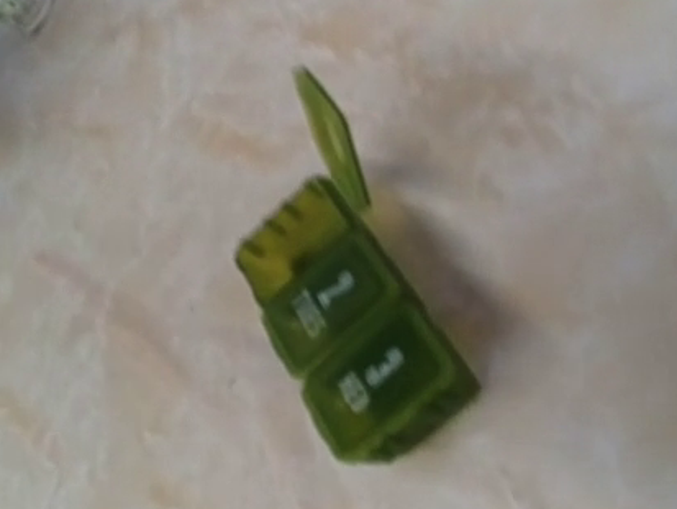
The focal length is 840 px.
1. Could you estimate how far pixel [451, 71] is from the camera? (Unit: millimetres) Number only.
272
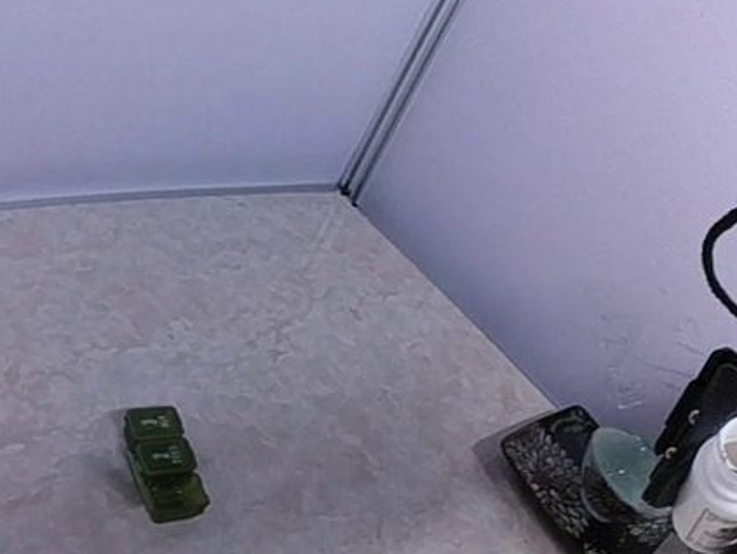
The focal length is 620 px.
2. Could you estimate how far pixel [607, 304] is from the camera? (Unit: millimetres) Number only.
764
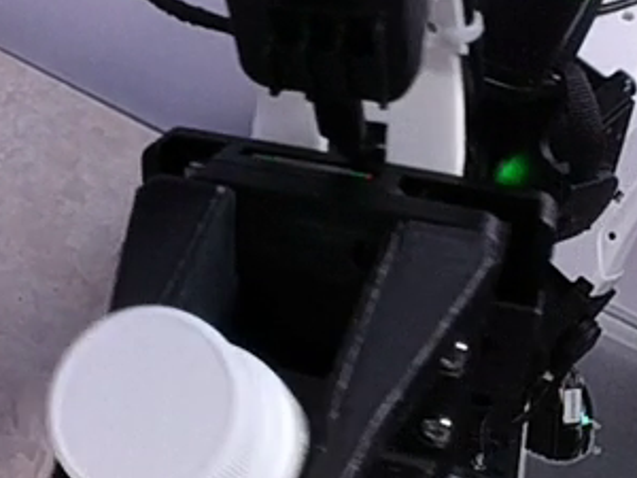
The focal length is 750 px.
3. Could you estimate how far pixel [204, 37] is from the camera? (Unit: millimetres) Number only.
747
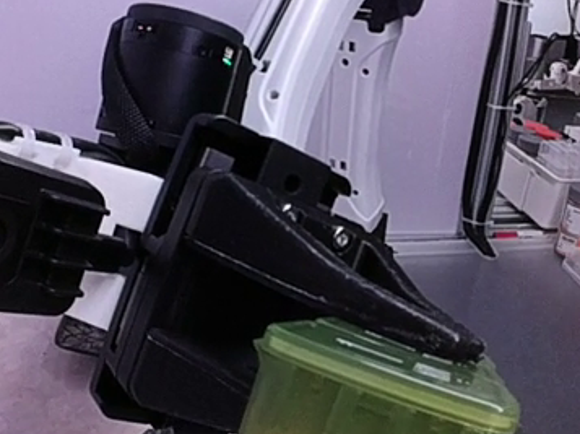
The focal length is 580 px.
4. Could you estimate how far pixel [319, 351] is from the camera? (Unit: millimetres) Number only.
84
